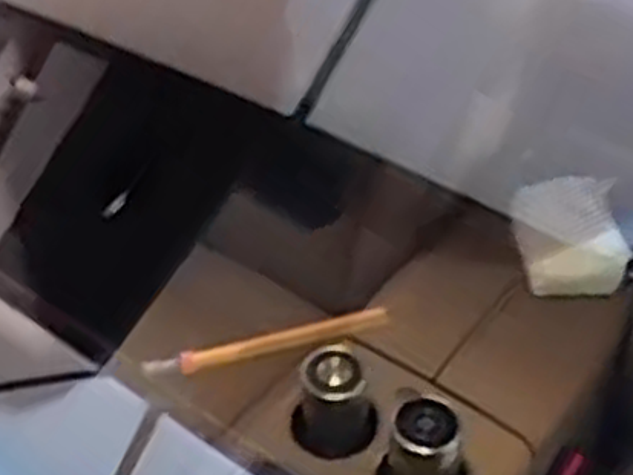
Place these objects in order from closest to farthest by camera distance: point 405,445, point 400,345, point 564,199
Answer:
point 405,445 → point 564,199 → point 400,345

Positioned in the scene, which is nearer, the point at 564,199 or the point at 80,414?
the point at 564,199

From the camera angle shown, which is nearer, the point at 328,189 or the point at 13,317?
the point at 328,189

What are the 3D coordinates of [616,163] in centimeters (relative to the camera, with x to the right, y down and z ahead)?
(38.6, -9.6, 139.6)

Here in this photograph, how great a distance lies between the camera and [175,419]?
5.328 feet

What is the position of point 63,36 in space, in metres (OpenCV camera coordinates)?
(-0.468, -0.374, 1.918)

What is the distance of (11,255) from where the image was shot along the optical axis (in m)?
1.891

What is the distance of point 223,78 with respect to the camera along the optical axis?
194.5 centimetres

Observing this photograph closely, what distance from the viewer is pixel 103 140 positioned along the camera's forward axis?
1.803 metres

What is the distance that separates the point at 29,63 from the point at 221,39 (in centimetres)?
34.7

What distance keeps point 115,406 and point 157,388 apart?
0.167 metres

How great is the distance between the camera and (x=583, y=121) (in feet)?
4.374

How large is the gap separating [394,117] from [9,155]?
2.504 ft

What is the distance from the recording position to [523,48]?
1243 millimetres

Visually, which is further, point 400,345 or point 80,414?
point 80,414

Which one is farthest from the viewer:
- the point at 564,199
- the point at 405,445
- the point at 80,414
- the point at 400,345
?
the point at 80,414

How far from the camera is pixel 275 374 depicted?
1.531 m

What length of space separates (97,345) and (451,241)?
64.9cm

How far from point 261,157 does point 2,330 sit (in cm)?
59.7

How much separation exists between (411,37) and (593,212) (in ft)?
1.027

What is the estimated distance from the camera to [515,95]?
4.339 feet

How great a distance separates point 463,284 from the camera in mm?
1424

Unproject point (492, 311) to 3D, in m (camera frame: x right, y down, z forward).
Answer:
(0.234, 0.099, 1.431)
